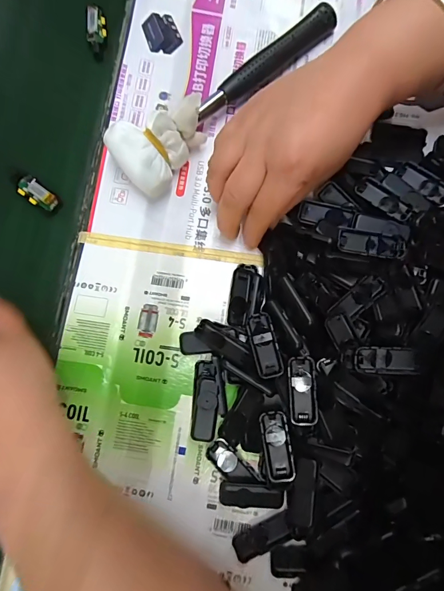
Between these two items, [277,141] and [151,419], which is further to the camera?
[151,419]

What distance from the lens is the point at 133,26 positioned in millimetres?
319

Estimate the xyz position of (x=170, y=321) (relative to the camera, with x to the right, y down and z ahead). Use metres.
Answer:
(-0.041, 0.021, 0.277)

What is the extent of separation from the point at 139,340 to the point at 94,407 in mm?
60

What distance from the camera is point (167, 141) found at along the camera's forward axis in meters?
0.275

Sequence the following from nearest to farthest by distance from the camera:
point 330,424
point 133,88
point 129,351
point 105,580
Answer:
1. point 105,580
2. point 330,424
3. point 129,351
4. point 133,88

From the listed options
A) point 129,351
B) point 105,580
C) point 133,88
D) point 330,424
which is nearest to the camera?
point 105,580

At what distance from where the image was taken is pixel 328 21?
1.017ft

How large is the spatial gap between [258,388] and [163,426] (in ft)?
0.260

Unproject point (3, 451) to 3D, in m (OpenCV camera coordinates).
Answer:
(-0.120, 0.085, 0.189)

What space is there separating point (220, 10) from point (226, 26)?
0.059 ft

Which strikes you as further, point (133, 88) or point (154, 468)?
point (133, 88)

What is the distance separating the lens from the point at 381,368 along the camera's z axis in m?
0.239

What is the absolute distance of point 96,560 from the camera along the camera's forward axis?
17.2cm

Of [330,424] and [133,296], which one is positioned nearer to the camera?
[330,424]

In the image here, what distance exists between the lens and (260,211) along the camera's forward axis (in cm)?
24.3

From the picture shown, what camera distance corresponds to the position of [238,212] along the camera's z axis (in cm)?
24.8

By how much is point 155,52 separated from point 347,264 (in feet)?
0.851

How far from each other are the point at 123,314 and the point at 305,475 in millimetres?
181

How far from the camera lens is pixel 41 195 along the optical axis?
300 mm

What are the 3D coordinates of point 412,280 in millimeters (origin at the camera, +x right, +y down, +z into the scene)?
(142, -11, 258)

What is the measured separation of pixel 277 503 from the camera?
248 mm

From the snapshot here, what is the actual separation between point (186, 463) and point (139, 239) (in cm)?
18.1
